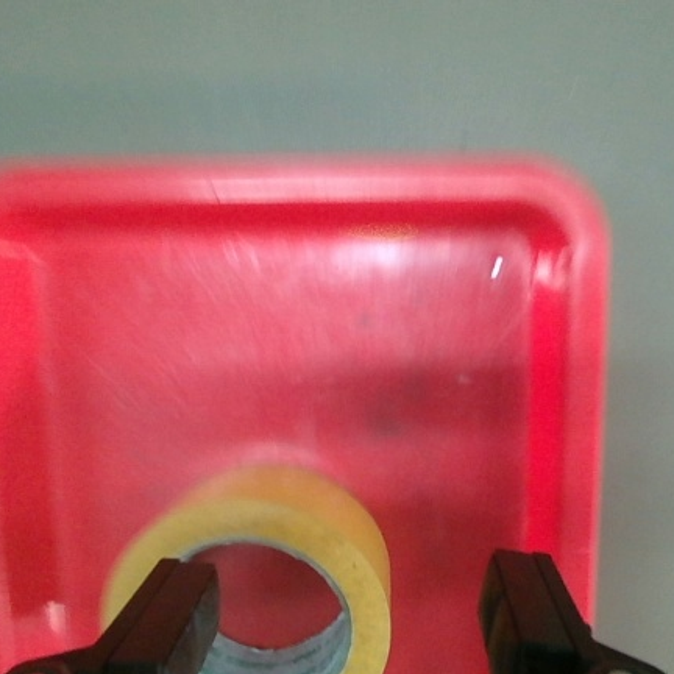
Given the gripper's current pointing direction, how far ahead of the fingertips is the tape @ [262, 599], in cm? 11.3 cm more.
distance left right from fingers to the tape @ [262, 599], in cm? Approximately 4.9 cm to the left.
